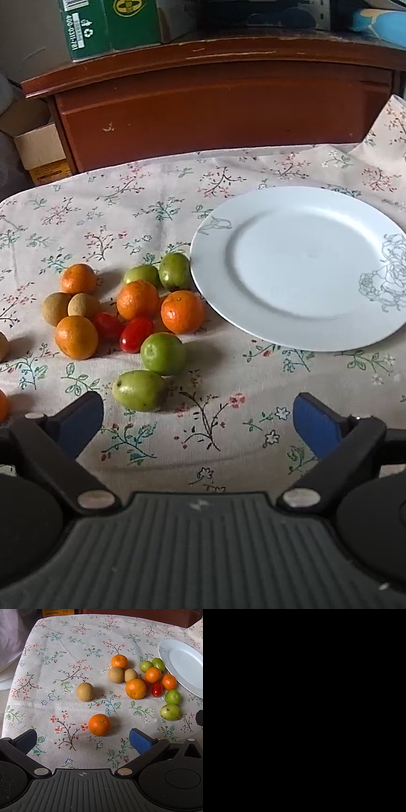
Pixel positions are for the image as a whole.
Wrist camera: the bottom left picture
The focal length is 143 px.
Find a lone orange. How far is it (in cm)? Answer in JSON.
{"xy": [99, 724], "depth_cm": 17.5}
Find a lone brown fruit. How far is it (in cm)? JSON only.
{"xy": [85, 691], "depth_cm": 20.7}
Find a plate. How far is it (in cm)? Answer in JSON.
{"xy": [190, 669], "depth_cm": 28.1}
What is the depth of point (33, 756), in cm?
16.5
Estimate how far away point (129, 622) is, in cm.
37.1
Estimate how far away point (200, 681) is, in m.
0.259
